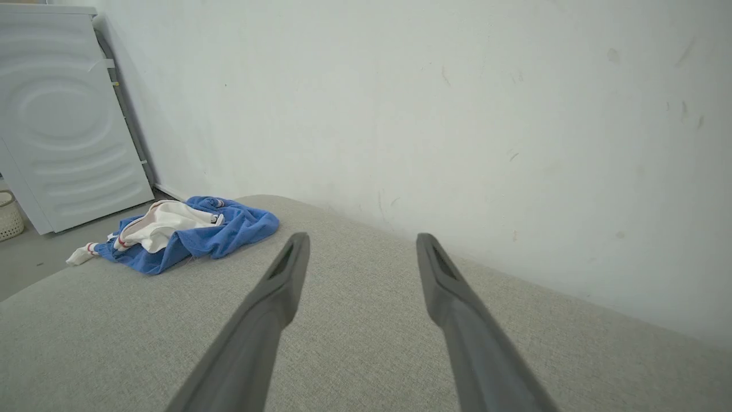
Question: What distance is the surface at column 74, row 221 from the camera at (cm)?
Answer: 129.8cm

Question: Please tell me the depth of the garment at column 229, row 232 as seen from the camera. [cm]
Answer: 39.7cm

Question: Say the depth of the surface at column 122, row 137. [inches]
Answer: 52.6in

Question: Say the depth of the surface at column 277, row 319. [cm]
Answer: 8.0cm

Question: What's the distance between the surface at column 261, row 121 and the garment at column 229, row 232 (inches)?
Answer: 17.9in

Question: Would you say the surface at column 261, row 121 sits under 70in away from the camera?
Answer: yes

